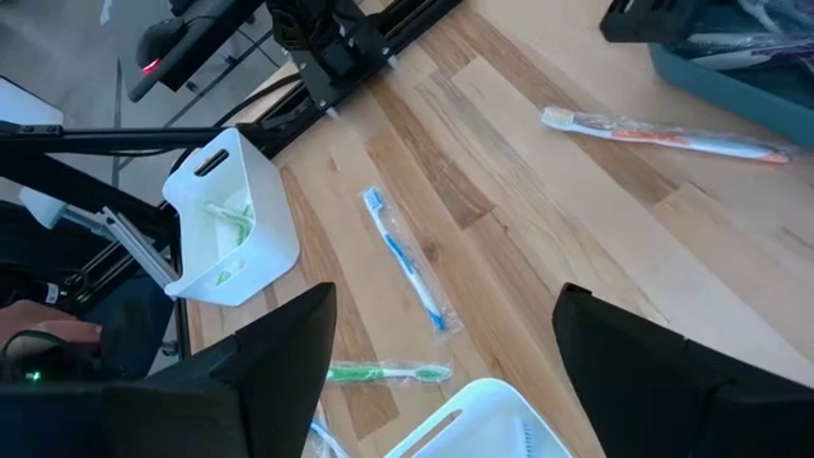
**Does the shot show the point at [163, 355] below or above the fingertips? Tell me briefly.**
In the shot, the point at [163, 355] is below the fingertips.

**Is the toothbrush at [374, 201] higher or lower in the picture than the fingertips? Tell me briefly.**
The toothbrush at [374, 201] is higher in the picture.

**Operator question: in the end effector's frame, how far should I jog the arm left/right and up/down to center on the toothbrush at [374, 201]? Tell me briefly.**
Go 4.9 cm left and 7.7 cm down.

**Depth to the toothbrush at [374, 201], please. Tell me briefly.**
Somewhere near 46.6 cm.

